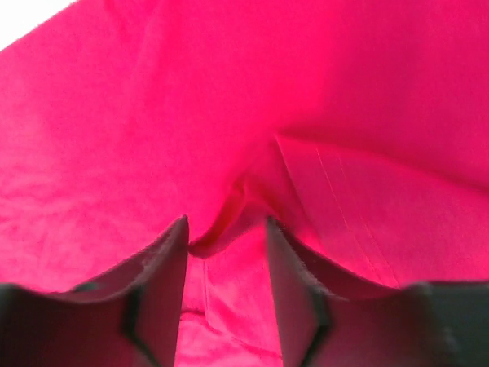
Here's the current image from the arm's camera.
Input: How far to go forward till I'm level with the fabric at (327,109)?
1. 0.03 m
2. 0.06 m
Output: 1
Input: How far sideways must you move the gripper to be aligned with the fabric?
1. right: 0.04 m
2. left: 0.04 m
Output: 1
